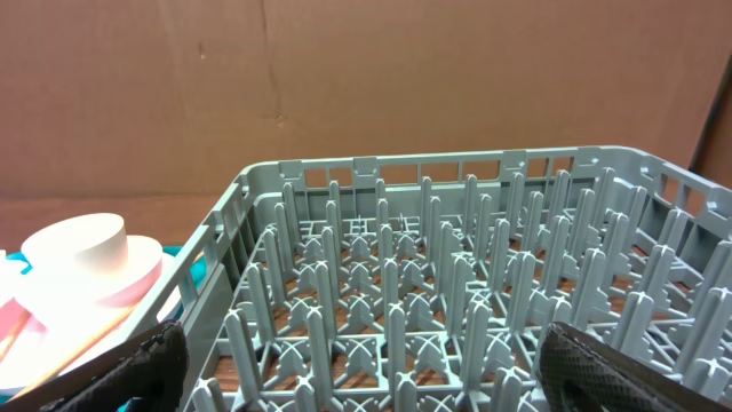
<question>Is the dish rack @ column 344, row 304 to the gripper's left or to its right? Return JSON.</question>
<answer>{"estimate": "left"}</answer>
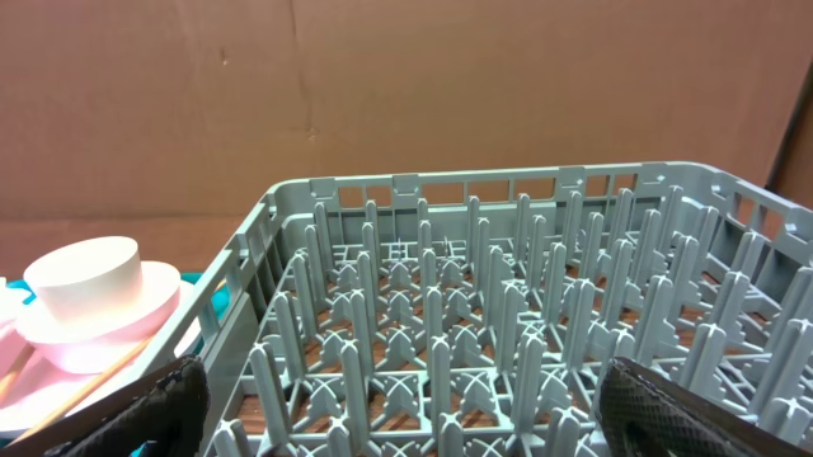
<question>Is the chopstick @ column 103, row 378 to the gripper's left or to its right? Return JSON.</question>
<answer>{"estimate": "left"}</answer>
